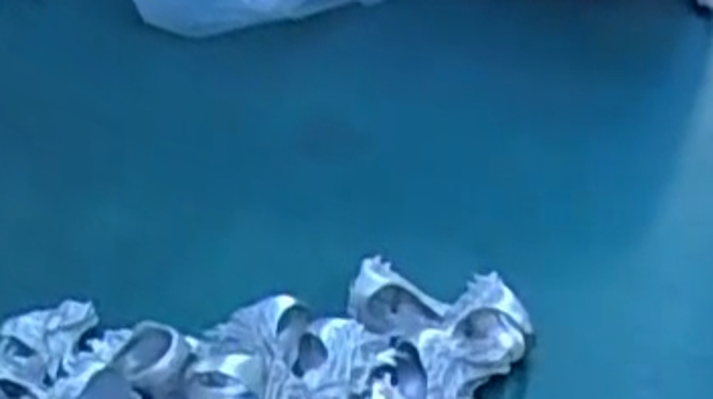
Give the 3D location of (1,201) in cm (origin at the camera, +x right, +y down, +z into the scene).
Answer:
(-14.2, 0.1, 49.9)

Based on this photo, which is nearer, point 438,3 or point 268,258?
point 268,258

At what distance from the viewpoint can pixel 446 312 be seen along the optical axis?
0.416m

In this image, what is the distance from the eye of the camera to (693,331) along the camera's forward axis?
1.376 ft

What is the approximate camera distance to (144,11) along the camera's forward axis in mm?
591

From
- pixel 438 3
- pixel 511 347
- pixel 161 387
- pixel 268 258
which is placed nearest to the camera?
pixel 161 387

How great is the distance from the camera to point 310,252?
477 mm

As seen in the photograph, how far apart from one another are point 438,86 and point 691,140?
120mm

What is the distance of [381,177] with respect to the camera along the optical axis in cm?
50.7

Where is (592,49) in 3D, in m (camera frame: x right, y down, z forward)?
(0.110, -0.070, 0.557)

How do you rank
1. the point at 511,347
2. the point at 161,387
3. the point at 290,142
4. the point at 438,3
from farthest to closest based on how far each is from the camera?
1. the point at 438,3
2. the point at 290,142
3. the point at 511,347
4. the point at 161,387

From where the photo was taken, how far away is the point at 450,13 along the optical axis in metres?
0.594

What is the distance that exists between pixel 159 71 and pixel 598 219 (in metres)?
0.217

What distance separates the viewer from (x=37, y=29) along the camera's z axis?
0.595 metres

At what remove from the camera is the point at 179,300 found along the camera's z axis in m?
0.472

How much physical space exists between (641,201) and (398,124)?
4.61 inches

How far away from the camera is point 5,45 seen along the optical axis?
1.948ft

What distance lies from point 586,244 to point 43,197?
218 millimetres

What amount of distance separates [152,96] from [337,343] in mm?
192

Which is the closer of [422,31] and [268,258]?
[268,258]

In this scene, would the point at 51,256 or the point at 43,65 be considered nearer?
the point at 51,256

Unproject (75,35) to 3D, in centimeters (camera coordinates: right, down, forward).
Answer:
(-13.4, -7.9, 58.9)

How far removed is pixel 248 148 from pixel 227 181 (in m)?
0.020
